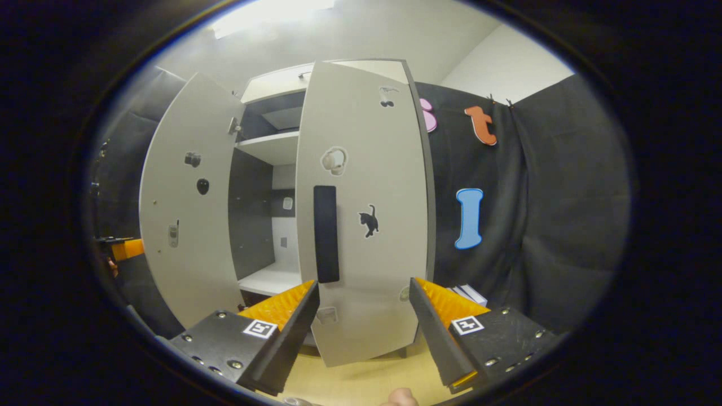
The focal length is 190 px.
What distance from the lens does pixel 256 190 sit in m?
0.508

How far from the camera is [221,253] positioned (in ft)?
1.030

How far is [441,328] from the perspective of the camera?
0.067 meters

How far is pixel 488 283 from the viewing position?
0.711m

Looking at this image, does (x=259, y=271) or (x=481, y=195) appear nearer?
(x=259, y=271)

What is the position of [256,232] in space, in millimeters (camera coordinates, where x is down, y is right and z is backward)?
(93, -339, -505)

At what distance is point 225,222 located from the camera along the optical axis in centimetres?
34.4

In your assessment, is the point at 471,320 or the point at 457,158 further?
the point at 457,158

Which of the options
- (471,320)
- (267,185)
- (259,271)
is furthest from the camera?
(267,185)

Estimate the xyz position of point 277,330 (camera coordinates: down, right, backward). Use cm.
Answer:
(7.1, -4.3, -6.3)

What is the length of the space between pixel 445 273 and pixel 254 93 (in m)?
1.087

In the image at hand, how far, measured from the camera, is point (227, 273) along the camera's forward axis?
12.53 inches

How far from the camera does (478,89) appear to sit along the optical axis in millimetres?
991

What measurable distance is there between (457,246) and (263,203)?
82.4 cm

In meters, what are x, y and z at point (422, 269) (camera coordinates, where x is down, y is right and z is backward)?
(0.155, 0.134, -0.360)

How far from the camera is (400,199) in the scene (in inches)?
13.35

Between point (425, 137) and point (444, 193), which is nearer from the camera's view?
point (425, 137)

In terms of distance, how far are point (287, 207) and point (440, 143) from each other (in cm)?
72.0

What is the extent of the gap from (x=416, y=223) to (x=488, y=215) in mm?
609

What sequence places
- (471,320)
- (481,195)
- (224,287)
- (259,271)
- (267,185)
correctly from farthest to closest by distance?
(481,195), (267,185), (259,271), (224,287), (471,320)

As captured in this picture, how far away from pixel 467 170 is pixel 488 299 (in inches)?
32.44

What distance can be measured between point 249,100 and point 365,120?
0.382 meters

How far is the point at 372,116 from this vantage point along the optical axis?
0.317m
